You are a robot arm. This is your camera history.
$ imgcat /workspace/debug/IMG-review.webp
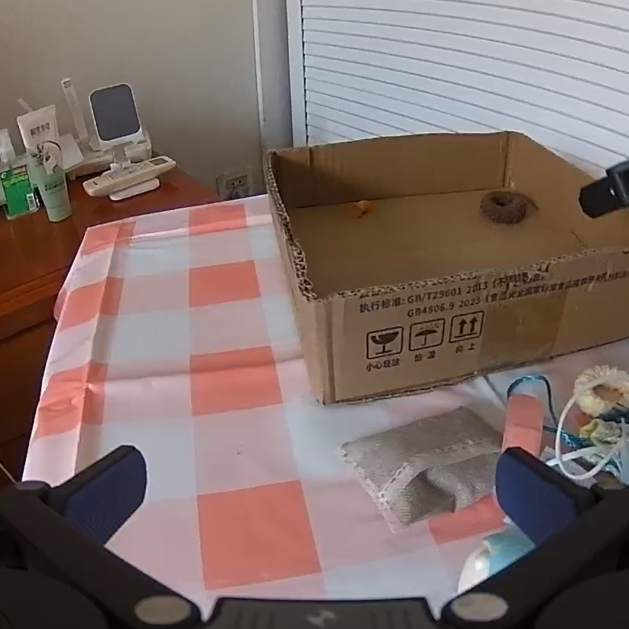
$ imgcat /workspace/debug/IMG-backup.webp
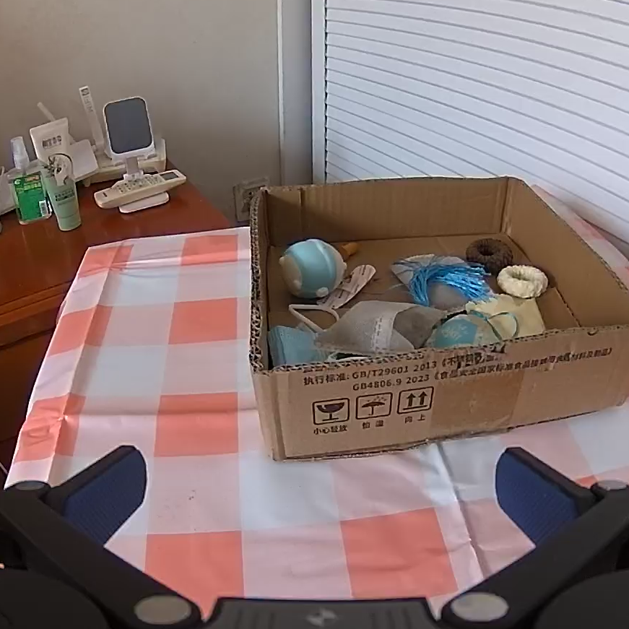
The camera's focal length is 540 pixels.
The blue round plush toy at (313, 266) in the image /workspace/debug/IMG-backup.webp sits 0.406 m from the camera.
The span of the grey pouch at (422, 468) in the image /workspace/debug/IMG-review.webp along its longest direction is 0.073 m.
